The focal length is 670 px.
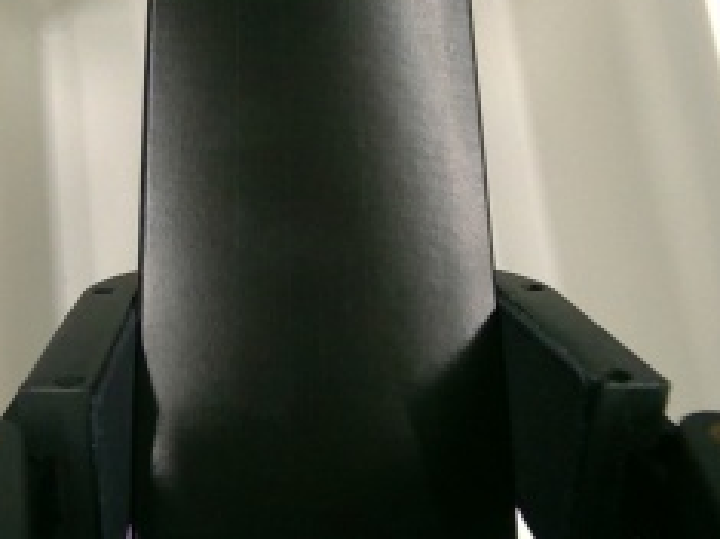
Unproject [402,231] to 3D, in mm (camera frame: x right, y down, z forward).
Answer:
(5, -5, 89)

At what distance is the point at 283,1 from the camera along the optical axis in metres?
0.093

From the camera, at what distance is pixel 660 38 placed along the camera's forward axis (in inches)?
8.65

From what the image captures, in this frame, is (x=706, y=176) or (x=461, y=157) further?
(x=706, y=176)

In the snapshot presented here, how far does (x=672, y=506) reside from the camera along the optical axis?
69mm

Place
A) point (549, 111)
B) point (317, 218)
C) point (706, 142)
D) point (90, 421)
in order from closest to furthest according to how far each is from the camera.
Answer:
1. point (90, 421)
2. point (317, 218)
3. point (706, 142)
4. point (549, 111)

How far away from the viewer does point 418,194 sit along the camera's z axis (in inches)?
3.57

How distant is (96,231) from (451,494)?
167 mm

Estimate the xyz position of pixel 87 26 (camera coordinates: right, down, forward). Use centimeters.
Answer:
(-9.5, -8.5, 22.1)

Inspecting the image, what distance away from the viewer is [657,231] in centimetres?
22.4

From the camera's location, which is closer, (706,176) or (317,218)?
(317,218)

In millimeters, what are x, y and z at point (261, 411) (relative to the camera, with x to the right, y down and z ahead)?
(-12, 17, 80)

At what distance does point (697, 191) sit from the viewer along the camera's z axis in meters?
0.212

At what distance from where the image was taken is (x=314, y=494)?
0.079m

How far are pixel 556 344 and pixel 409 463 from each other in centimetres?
2.2

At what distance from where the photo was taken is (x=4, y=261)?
18.2 cm

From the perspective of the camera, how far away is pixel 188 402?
3.13 inches

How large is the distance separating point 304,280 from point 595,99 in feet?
0.622

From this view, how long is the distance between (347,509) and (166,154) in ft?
0.165

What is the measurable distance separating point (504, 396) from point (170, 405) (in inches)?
1.63

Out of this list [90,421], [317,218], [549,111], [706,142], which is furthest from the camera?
[549,111]

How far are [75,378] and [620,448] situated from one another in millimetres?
56
